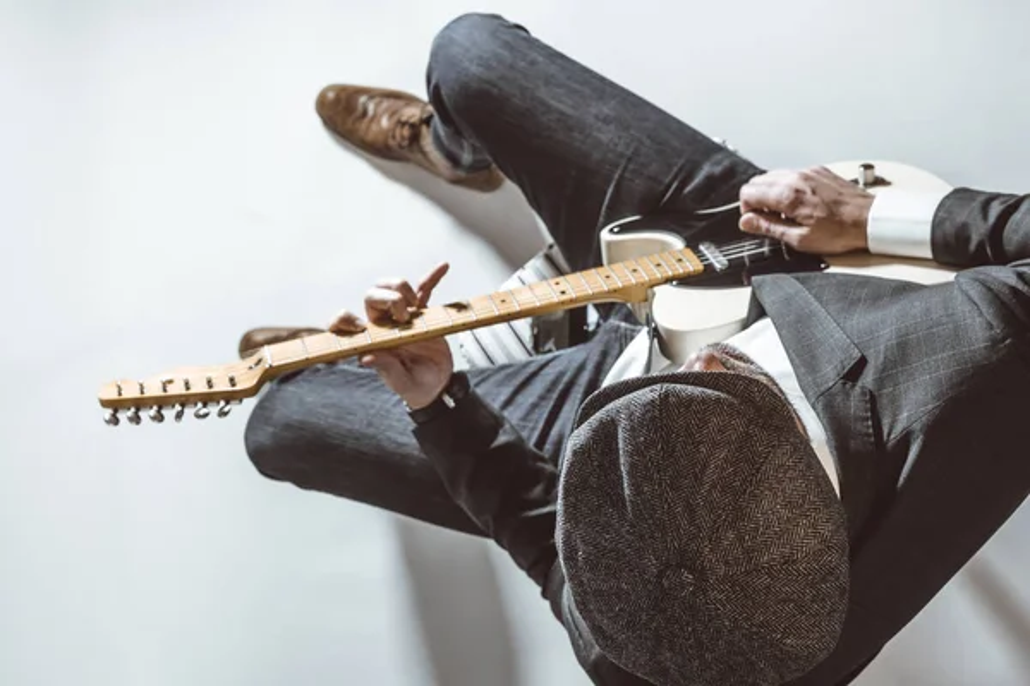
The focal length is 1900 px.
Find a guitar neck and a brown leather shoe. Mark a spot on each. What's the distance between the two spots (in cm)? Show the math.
Guitar neck: pixel (388, 336), depth ≈ 194.7 cm
Brown leather shoe: pixel (393, 131), depth ≈ 257.6 cm
Difference across the image ≈ 28.4 cm
Depth difference = 257.6 − 194.7 = 62.9 cm
Distance = √(difference across the image² + depth difference²) = √(28.4² + 62.9²) = 69.0 cm
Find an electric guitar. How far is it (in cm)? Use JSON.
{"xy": [629, 273], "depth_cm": 205.5}
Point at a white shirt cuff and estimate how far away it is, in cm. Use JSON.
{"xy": [902, 223], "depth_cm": 201.5}
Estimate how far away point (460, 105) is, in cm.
225.5
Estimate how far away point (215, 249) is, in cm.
262.7
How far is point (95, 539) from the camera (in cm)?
252.7
